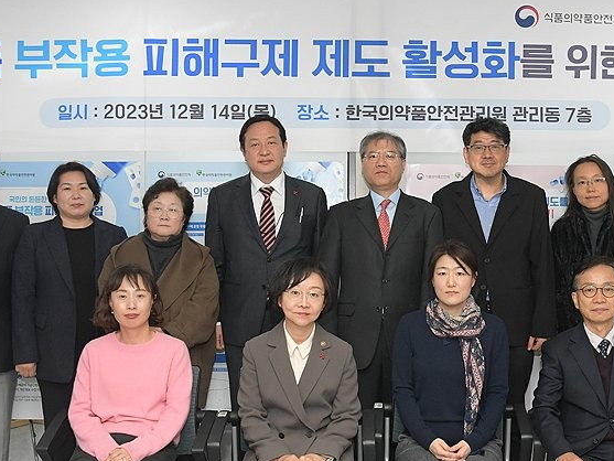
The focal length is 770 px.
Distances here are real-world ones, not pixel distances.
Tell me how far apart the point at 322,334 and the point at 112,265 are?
3.74 feet

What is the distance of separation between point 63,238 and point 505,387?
227 centimetres

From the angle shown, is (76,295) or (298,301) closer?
(298,301)

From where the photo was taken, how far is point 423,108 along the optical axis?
424 cm

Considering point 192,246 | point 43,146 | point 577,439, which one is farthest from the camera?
point 43,146

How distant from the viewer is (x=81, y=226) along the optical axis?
403 cm

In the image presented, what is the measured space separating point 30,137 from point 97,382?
1.77 metres

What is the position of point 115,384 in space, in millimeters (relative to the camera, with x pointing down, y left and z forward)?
(639, 786, 3234)

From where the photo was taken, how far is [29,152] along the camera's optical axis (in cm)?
445

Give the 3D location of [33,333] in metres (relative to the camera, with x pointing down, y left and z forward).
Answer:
(0.52, 1.34, 3.92)

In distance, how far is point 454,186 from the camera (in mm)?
3818

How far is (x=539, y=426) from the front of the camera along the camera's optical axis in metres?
3.09

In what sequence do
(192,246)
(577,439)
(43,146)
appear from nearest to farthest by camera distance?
(577,439)
(192,246)
(43,146)

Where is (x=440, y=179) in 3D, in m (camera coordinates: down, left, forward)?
(-0.28, -0.74, 4.21)

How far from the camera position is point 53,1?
4.49 metres

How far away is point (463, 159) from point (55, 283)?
2.21 m

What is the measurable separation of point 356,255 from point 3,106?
2.21 meters

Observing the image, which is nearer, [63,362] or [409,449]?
[409,449]

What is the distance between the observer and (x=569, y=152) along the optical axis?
4183 mm

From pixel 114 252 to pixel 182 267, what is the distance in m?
0.36

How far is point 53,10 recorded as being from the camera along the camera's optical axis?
4486 mm

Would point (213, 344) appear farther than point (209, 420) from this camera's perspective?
Yes

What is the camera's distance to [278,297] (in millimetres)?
3237
